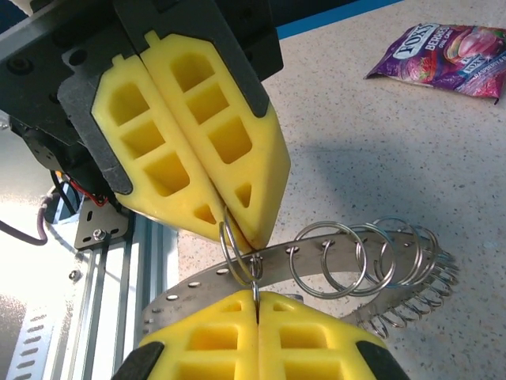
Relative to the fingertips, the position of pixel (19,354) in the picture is lower.
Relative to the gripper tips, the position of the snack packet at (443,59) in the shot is higher.
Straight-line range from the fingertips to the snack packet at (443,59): 419 mm.
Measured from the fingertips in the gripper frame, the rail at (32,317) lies 236 mm left, 187 mm down and 161 mm forward.
